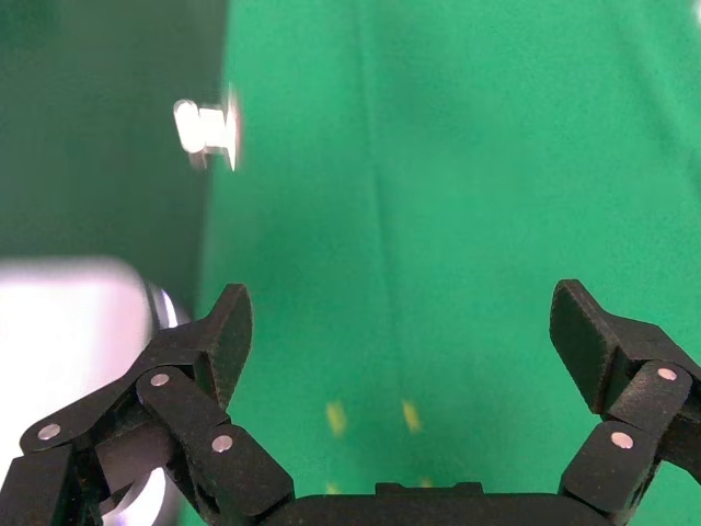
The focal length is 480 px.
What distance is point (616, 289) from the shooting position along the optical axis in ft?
1.471

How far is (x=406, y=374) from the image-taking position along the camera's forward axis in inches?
17.16

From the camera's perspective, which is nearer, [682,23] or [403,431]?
[403,431]

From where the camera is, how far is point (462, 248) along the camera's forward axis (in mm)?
475

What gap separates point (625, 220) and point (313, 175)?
0.327 metres

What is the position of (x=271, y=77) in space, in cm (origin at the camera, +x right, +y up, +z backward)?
(-9.2, 21.6, -56.2)

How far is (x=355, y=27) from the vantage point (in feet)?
1.930

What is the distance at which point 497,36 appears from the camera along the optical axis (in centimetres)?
57.9

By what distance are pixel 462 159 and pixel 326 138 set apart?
0.491 feet

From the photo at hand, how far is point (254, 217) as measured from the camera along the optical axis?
0.509 m

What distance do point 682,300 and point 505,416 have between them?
20.8cm

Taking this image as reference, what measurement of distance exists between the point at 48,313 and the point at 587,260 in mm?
550

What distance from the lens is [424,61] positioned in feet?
1.855

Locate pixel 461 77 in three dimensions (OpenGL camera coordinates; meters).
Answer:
(0.130, 0.217, -0.554)

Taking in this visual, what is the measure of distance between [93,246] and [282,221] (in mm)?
208

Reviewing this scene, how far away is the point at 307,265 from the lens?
1.589 feet

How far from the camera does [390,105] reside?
0.540 metres

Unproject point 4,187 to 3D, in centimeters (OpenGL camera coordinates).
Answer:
(-40.1, 8.7, -57.0)

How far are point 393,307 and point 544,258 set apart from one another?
0.158 metres
